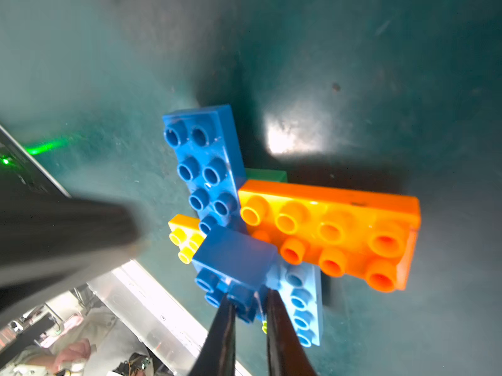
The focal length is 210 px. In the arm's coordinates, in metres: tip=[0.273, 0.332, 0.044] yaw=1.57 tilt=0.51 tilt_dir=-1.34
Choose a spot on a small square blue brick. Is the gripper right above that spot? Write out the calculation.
Small square blue brick: pixel (234, 257)
Where the gripper would land: (277, 240)
Error right in the image ≈ -0.005 m
Error up in the image ≈ 0.025 m, after correcting for the viewing angle (in raw pixels, the point is below the landing spot)
Image right, in the arm's axes = (cos(yaw), sin(yaw)) = (cos(1.57), sin(1.57)) = (0.001, 1.000)
Image up, in the arm's axes = (-sin(yaw), cos(yaw)) = (-1.000, 0.001)
Move = error right * image right + error up * image up = -0.005 * (0.001, 1.000) + 0.025 * (-1.000, 0.001) = (-0.025, -0.005) m
Goal = tip + move = (0.273, 0.332) + (-0.025, -0.005) = (0.248, 0.327) m
Length of the move = sqrt((-0.025)^2 + (-0.005)^2) = 0.025 m
Lined up (within 0.02 m)? 0.025 >= 0.02, so no
